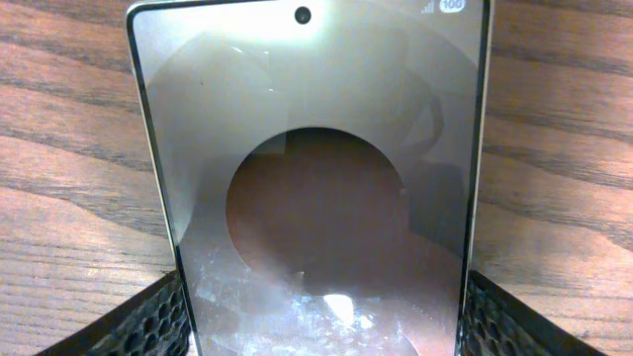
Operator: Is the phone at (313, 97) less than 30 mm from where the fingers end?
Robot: Nope
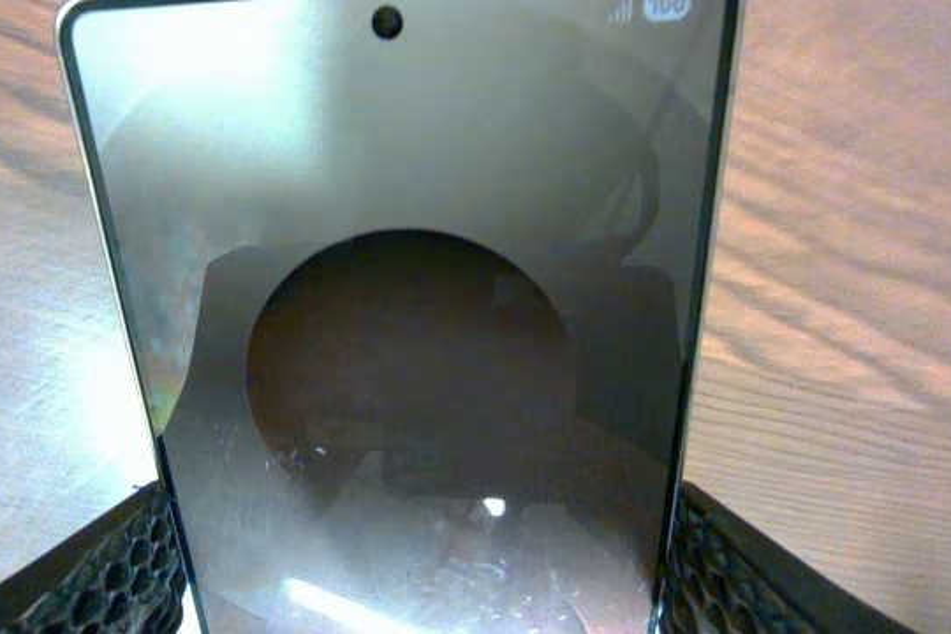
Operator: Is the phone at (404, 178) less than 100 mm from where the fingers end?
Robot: Yep
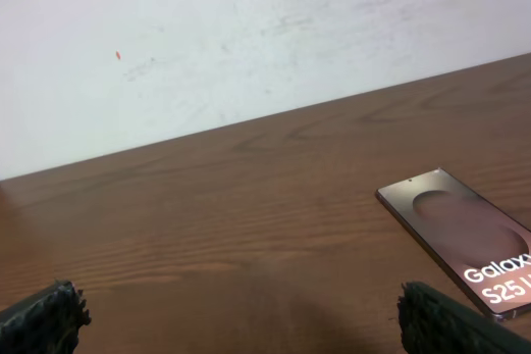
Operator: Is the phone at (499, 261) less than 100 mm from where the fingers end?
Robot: Nope
